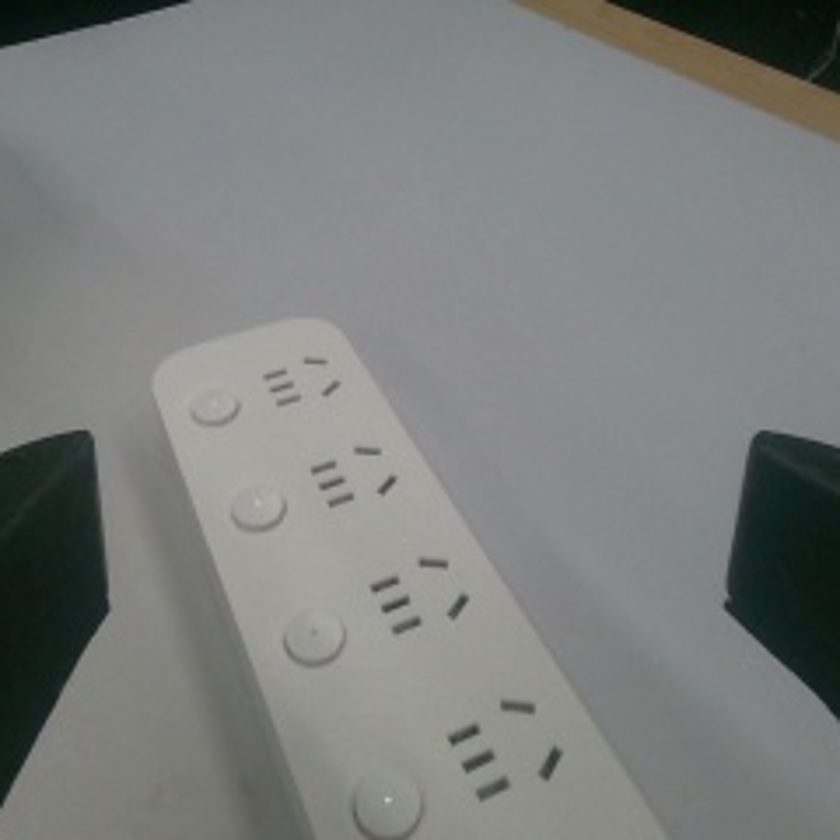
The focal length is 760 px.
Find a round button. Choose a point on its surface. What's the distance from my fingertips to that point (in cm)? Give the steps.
Where the fingertips would meet: pixel (391, 463), depth ≈ 11.2 cm
Round button: pixel (386, 796), depth ≈ 16.3 cm
Ahead = object depth - fingertip depth = 16.3 - 11.2 = 5.1 cm
Right of the fingertips ≈ 0.3 cm
Down from the fingertips ≈ 7.5 cm
Total distance = √(ahead² + right² + down²) = √(5.1² + 0.3² + 7.5²) = 9.1 cm
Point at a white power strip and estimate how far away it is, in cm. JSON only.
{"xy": [432, 726], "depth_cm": 17.4}
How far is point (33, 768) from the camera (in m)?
0.199
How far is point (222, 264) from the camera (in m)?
0.344
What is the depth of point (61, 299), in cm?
32.9
